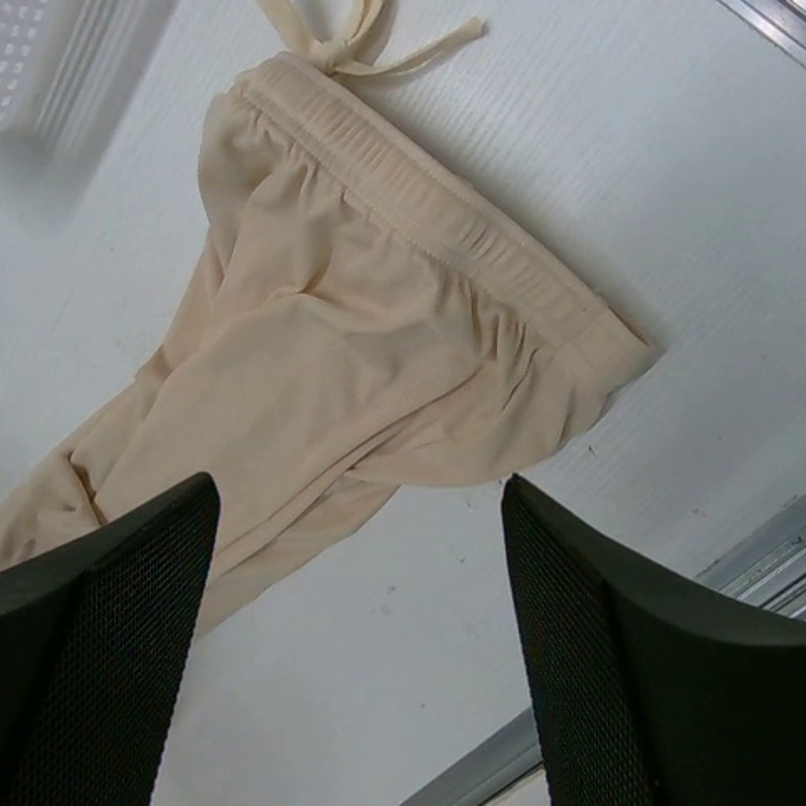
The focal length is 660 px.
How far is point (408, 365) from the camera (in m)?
0.349
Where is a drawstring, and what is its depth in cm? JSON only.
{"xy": [334, 57], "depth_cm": 31.4}
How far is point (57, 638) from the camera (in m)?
0.077
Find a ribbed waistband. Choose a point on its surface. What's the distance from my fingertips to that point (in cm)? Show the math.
Where the fingertips would meet: pixel (357, 486), depth ~ 14.9 cm
Ribbed waistband: pixel (449, 222), depth ~ 27.6 cm
Forward = object depth - fingertip depth = 27.6 - 14.9 = 12.7 cm
Right of the fingertips ~ 3.3 cm
Down from the fingertips ~ -9.7 cm
Total distance = sqrt(forward**2 + right**2 + down**2) = sqrt(12.7**2 + 3.3**2 + (-9.7)**2) = 16.3 cm
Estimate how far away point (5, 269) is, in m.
0.439
